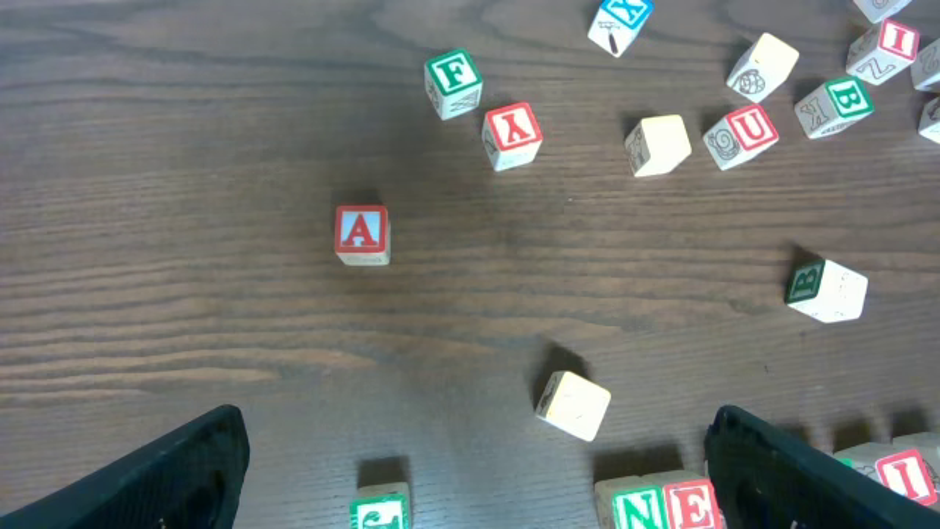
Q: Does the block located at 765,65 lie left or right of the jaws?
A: Right
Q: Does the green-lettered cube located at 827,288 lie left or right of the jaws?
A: Right
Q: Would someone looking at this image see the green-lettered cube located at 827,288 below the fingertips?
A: No
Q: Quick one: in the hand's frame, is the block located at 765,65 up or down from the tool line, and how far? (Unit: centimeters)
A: Up 5.1 cm
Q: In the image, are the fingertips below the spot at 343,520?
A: No
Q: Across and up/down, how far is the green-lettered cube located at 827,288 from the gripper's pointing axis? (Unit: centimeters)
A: Right 22.8 cm, down 7.5 cm
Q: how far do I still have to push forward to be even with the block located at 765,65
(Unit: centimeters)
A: 29.9 cm
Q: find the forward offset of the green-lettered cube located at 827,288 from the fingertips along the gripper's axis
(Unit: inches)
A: 7.7 in
